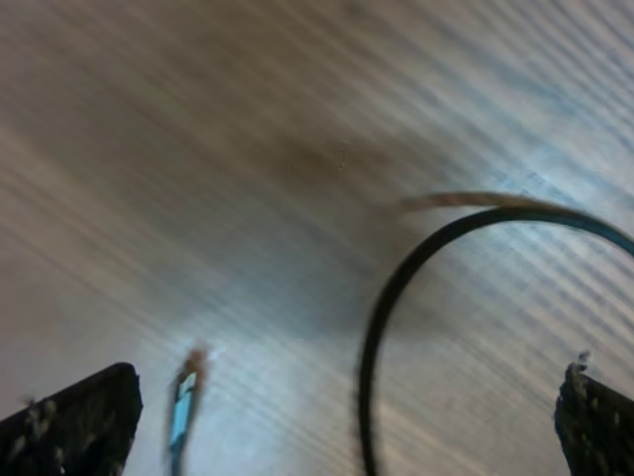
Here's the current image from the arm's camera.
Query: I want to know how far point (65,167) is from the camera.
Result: The depth is 6.0 inches.
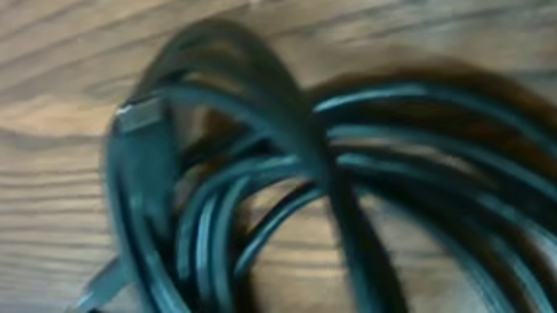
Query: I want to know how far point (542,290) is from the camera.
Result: The depth is 5.1 inches.
